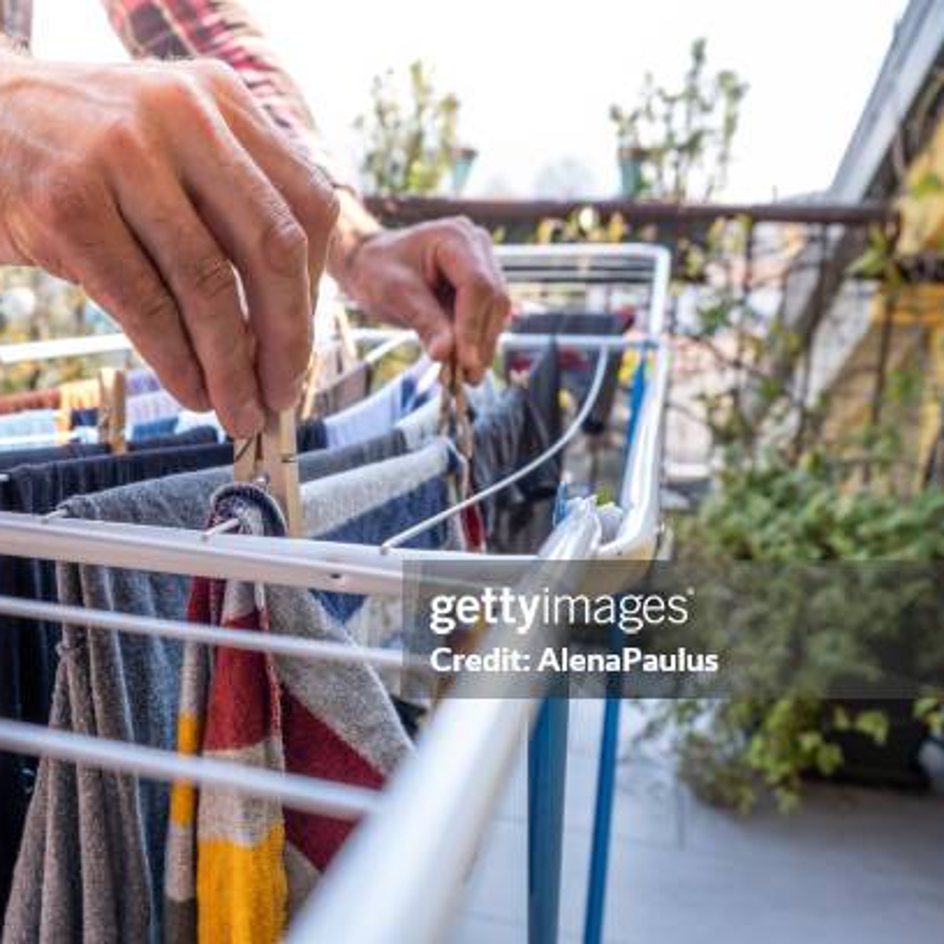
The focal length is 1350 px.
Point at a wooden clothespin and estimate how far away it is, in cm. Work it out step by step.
Location: (456, 422)
Edge pixels: (450, 359), (466, 496)
Span in pixels = √((466 - 450)² + (496 - 359)²) = 138 px
Physical span ≈ 7.0 cm
Distance from the camera = focal length × physical span / span in pixels = 1350 × 7.0 / 138 = 68.5 cm
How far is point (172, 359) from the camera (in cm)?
44.5
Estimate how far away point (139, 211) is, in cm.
41.1
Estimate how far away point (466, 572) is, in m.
0.405
